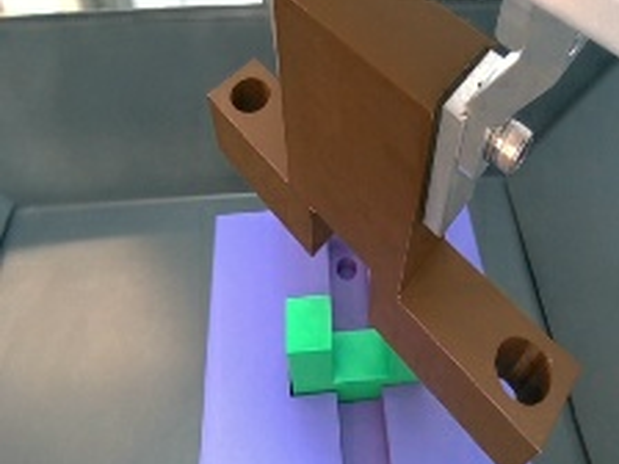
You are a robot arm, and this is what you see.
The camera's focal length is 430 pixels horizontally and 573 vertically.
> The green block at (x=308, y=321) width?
approx. 2.7 cm
